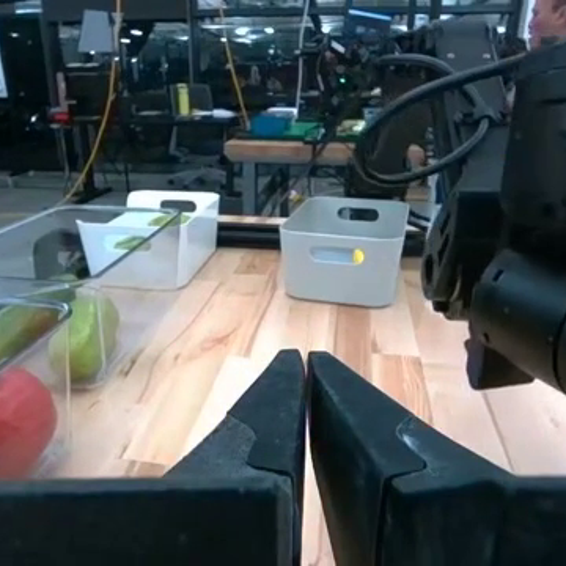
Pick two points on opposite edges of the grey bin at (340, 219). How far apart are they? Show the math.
Real size ~ 12.5 cm
Edge pixels: (282, 246), (400, 255)
Apparent size = sqrt((400 - 282)**2 + (255 - 246)**2) = 118 px
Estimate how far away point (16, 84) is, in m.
3.888
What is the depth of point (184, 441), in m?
0.362
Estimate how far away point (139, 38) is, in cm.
346.2
